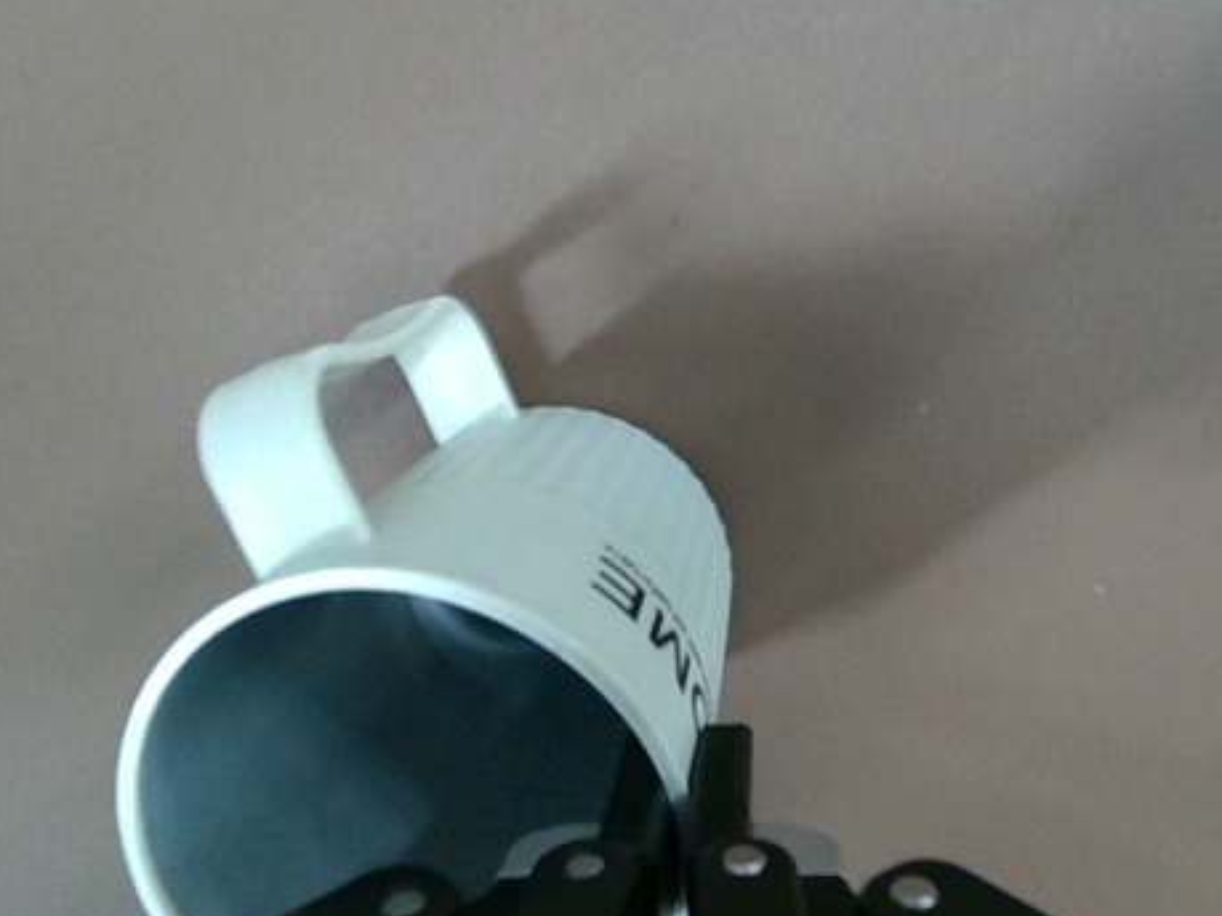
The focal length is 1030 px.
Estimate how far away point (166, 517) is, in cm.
24.5
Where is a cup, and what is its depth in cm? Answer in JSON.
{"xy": [453, 648], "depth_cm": 22.2}
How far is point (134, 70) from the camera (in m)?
0.214
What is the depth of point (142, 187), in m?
0.221
